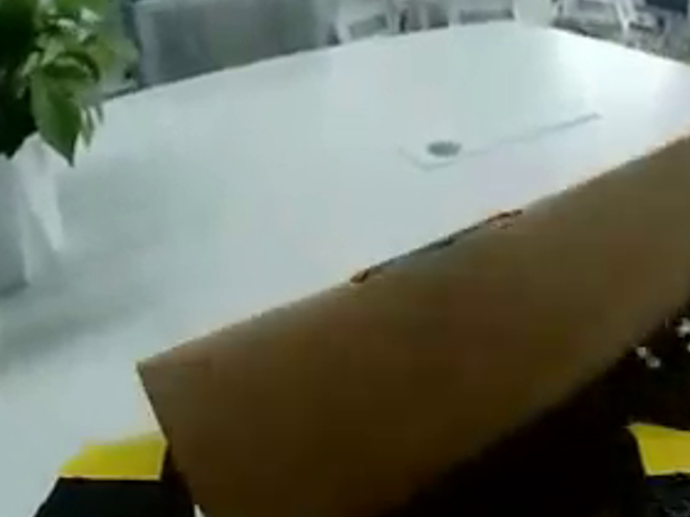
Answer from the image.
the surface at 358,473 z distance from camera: 8 cm.
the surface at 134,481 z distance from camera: 9 cm.
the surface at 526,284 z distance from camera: 10 cm.
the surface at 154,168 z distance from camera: 62 cm.
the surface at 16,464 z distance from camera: 27 cm.
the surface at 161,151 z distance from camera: 66 cm.
